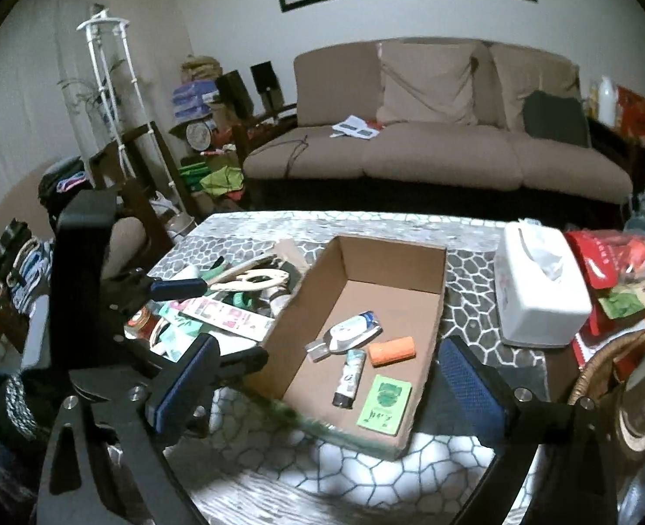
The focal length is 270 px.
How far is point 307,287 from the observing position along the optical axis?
0.348m

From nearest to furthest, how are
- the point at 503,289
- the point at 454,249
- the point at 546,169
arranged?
the point at 503,289, the point at 454,249, the point at 546,169

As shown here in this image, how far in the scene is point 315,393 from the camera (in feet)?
1.005

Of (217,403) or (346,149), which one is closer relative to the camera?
(217,403)

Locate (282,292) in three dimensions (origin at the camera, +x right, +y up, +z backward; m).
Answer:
(-0.065, -0.048, -0.430)

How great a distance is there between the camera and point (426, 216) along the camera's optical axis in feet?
1.789

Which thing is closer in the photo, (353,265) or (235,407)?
(235,407)

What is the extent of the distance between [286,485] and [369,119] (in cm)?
153.2

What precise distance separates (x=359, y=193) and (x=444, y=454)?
1.001 m

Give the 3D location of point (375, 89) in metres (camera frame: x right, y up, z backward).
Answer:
(0.285, 0.936, -1.222)

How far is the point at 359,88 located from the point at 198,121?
1110 mm

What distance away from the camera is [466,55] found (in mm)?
910

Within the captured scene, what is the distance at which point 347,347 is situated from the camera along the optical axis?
333 mm

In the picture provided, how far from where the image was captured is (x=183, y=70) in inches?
57.90

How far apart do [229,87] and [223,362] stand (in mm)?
1977

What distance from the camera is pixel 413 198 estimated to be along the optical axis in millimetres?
997

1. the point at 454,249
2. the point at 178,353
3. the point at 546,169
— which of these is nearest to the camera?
the point at 178,353

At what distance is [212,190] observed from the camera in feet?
4.903

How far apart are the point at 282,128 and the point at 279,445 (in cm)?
160.4

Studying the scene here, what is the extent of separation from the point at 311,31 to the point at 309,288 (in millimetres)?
1792

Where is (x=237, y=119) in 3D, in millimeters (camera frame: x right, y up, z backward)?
(-612, 1015, -1665)

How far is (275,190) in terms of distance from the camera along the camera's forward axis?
1.244m

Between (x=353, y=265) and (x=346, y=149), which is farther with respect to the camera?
(x=346, y=149)
